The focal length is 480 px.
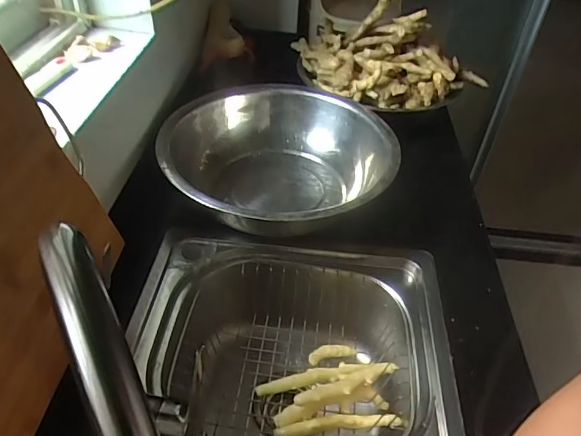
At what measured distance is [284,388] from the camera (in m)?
0.665

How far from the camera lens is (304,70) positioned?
1006mm

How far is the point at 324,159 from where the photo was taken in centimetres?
90.1

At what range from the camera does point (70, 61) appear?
678mm

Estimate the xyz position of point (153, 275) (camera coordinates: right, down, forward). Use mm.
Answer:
(-196, 83, 690)

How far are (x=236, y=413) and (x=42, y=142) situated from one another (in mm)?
420

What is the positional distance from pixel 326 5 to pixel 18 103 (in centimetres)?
86.2

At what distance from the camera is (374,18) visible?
967 mm

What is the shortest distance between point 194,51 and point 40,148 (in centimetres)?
51.1

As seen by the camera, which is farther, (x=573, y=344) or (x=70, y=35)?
(x=573, y=344)

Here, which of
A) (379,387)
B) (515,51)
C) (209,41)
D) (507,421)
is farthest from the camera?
(515,51)

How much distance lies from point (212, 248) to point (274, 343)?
17.5 cm

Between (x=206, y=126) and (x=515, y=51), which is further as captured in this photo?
(x=515, y=51)

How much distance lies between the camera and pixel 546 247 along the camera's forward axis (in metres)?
1.824

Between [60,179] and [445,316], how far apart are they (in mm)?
500

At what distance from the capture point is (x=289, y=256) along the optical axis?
73.7cm

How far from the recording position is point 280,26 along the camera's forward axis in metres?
1.319

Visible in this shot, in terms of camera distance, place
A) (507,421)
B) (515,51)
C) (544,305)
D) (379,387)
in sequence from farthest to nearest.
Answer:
(544,305) > (515,51) > (379,387) > (507,421)

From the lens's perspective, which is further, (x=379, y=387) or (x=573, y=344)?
(x=573, y=344)

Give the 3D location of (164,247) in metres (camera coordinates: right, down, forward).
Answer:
(-0.193, 0.045, 0.737)

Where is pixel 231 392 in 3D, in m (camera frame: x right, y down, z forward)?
(-0.085, 0.253, 0.698)

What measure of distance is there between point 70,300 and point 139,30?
696 millimetres

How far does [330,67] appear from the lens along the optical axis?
94.8cm
